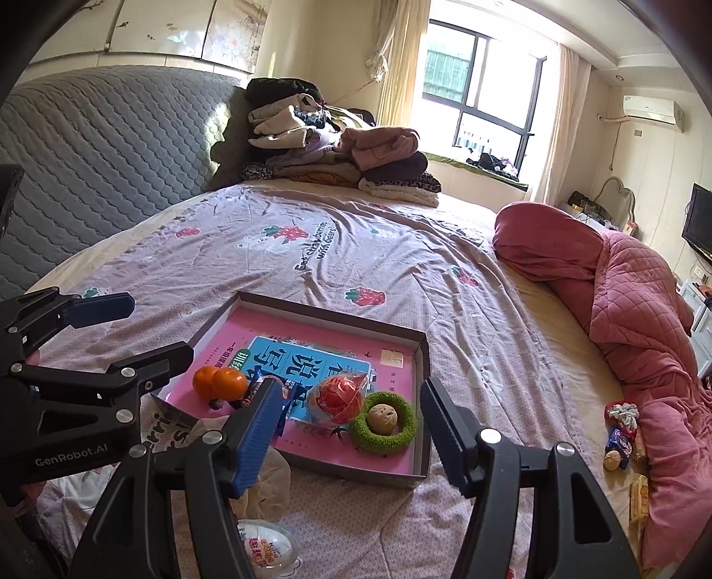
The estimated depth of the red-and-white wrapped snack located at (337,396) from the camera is 0.243 metres.
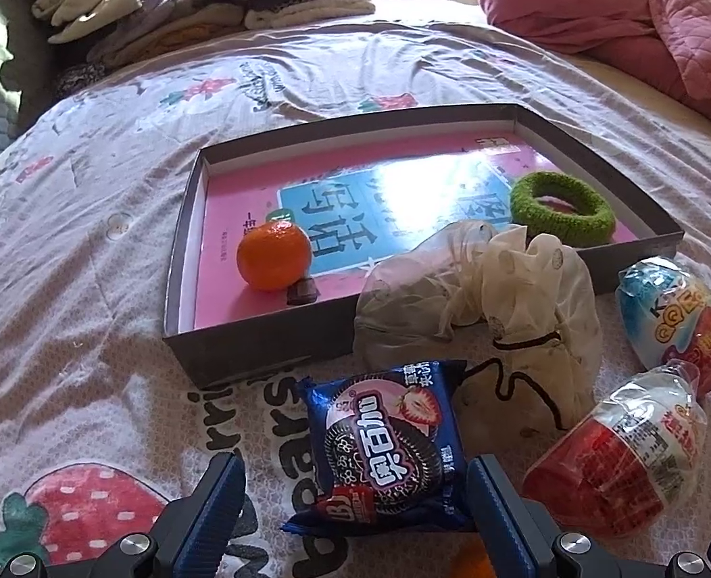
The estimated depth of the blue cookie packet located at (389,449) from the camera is 0.127 metres.
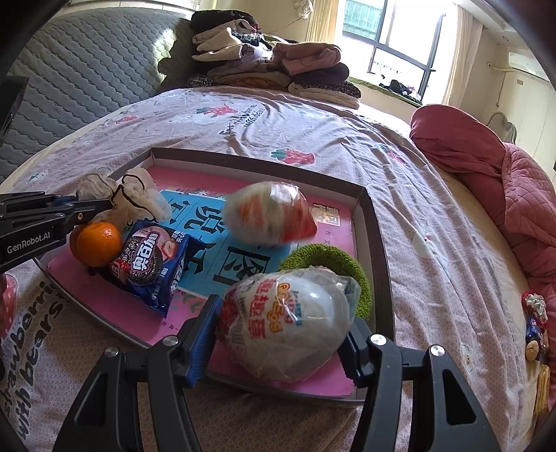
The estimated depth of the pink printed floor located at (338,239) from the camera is 0.204 metres.
